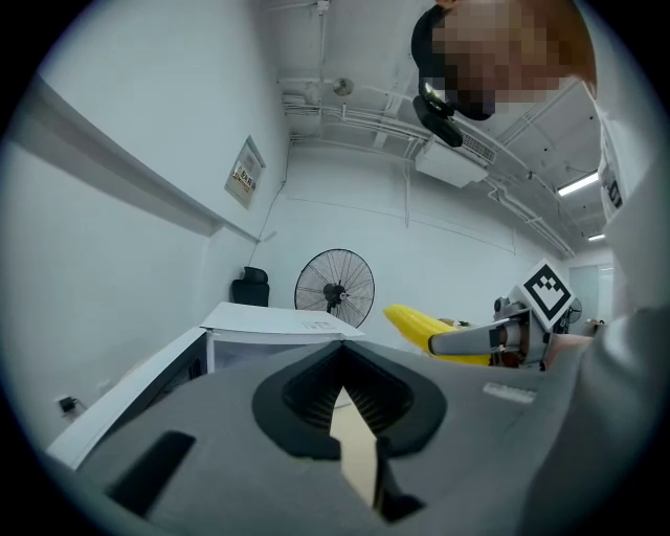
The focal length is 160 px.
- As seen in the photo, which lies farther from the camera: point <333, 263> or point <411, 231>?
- point <411, 231>
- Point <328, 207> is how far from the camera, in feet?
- about 6.3 ft
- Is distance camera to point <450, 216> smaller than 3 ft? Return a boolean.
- false
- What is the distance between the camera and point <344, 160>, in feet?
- about 6.5 ft
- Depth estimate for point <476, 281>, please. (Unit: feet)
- about 6.6 ft
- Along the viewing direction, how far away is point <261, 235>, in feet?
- about 5.8 ft
